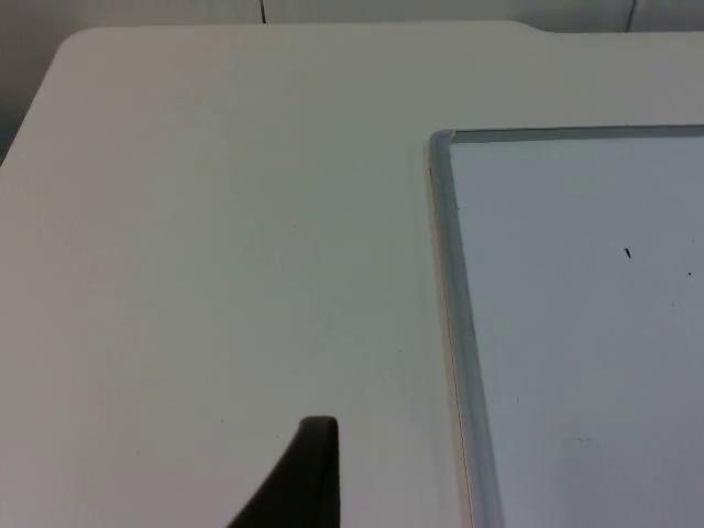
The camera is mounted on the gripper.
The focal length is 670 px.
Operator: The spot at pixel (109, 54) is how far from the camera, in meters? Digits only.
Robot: 0.682
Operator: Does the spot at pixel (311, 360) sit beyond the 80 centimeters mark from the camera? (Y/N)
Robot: N.
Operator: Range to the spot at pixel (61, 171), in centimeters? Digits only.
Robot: 56.8
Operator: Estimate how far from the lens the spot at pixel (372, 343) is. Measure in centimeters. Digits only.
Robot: 45.7
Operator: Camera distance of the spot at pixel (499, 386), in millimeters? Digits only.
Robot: 434
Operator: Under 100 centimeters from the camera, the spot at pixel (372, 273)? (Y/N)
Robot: Y.
